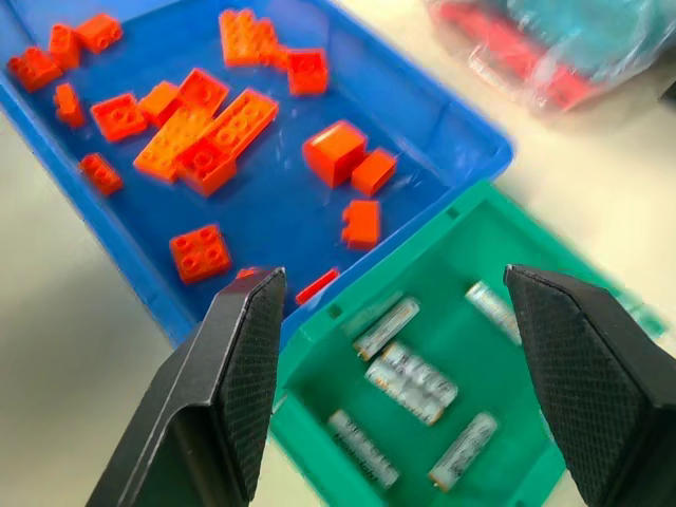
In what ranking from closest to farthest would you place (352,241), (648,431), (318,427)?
(648,431) → (318,427) → (352,241)

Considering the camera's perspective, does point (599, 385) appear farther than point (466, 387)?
No

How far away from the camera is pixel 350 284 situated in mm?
209

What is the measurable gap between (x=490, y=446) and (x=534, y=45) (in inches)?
12.60

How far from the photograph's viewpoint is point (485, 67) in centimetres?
36.3

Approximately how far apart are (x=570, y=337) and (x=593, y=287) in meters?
0.01

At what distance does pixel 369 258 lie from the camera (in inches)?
8.66

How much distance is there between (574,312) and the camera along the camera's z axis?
7.3cm

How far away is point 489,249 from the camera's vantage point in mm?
247

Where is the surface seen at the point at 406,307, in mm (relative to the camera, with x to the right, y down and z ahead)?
(43, 32, 246)

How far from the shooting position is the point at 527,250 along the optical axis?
0.766ft

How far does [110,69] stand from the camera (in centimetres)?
33.4

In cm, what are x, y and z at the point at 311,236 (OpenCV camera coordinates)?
(-1.4, -1.1, 27.6)

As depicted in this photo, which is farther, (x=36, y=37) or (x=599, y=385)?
(x=36, y=37)

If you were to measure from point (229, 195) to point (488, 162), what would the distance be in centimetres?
16.9

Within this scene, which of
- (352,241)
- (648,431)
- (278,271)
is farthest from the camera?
(352,241)

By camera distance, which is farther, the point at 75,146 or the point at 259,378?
the point at 75,146

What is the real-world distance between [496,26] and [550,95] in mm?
76

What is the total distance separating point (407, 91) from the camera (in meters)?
0.29

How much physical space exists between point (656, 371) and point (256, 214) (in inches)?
9.67

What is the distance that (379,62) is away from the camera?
29.6 cm

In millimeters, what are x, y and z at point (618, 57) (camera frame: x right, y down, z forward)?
(231, -158, 333)

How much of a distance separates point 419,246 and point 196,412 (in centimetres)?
17.5
